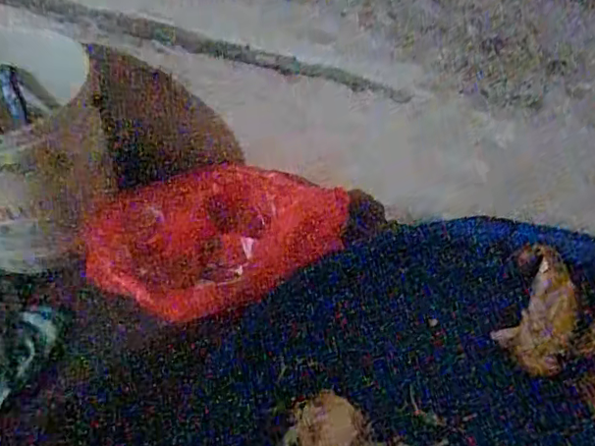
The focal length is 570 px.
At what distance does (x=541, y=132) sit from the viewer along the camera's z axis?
543 millimetres

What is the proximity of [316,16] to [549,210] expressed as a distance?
0.306m

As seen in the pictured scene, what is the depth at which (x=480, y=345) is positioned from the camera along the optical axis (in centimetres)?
52.1

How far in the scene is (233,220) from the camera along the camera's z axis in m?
0.652

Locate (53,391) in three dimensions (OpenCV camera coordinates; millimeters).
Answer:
(-221, 153, 514)

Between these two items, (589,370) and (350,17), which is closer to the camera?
(589,370)

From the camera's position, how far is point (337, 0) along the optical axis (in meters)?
0.555

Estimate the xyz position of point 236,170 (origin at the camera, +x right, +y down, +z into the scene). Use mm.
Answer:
(-69, -59, 634)

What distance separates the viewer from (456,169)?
2.006ft

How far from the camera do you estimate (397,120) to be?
1.963 feet

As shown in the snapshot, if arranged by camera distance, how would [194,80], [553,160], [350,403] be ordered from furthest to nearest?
[194,80]
[553,160]
[350,403]

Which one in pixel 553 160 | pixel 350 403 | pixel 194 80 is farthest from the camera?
pixel 194 80

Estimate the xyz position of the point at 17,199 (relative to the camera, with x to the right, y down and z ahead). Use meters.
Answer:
(-0.263, -0.022, 0.532)

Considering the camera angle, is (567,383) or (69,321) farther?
(69,321)

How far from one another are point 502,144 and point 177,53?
376 mm

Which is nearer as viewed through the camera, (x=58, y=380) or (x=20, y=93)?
(x=58, y=380)

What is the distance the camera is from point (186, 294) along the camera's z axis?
0.592 metres

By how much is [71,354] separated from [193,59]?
320 millimetres

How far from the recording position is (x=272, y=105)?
638 mm

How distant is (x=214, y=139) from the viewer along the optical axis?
607 mm

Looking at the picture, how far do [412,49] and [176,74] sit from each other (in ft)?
0.813

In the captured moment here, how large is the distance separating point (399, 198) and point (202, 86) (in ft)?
0.841

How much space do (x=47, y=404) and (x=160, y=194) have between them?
0.231m
